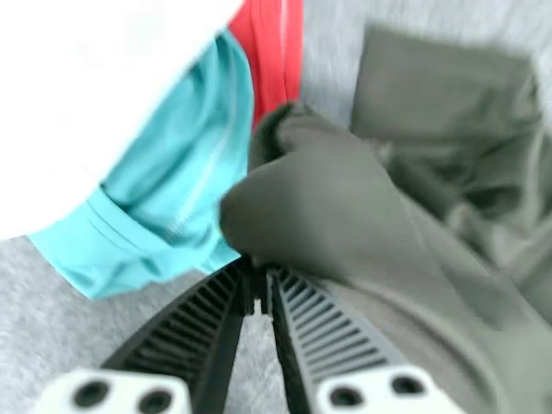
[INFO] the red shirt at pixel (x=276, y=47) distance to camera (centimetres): 22.7
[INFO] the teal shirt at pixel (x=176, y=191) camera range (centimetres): 20.1
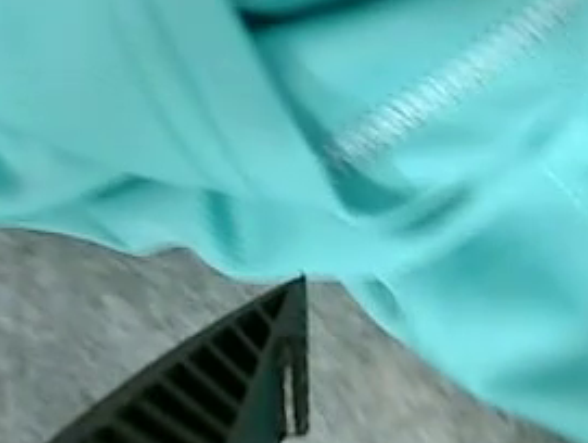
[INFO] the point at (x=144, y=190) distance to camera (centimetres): 16.3
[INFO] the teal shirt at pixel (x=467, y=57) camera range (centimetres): 15.2
